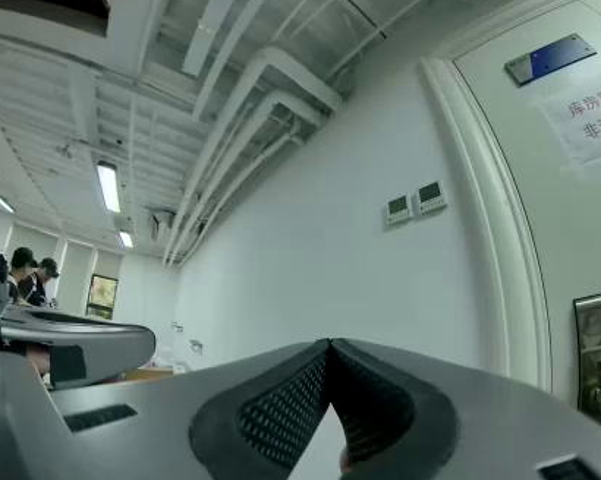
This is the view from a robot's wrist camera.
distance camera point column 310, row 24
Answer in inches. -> Point column 310, row 24 sits about 38.0 inches away.
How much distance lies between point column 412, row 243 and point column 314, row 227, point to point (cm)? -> I get 54.4 centimeters.
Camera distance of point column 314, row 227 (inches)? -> Close to 42.8 inches.
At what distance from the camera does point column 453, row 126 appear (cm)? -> Its depth is about 54.6 centimeters.
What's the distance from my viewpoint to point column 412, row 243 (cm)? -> The camera is 62.3 centimeters from point column 412, row 243.
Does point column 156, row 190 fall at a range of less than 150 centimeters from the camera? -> no
